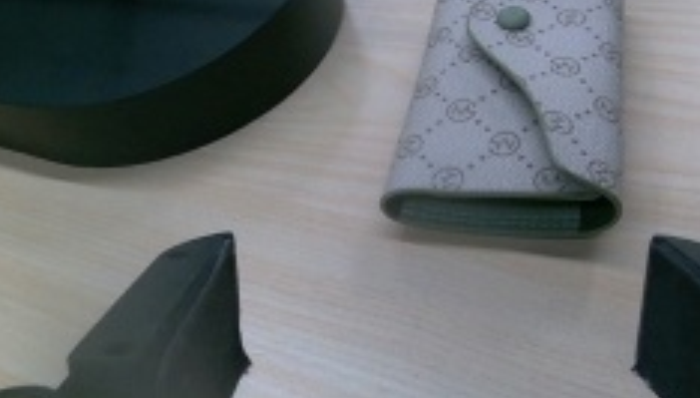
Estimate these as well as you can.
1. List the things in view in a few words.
Patterned pouch, dark curved object, gripper fingers, light wooden surface
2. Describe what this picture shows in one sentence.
Two dark gripper fingers are over a light wood-grain surface, with a grey patterned pouch and a dark object with a curved edge beyond them.
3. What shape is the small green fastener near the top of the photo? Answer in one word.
Round
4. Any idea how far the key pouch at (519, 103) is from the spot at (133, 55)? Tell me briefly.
approx 0.171 m
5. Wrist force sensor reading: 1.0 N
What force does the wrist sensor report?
The wrist sensor reports a force of 1.0 N.
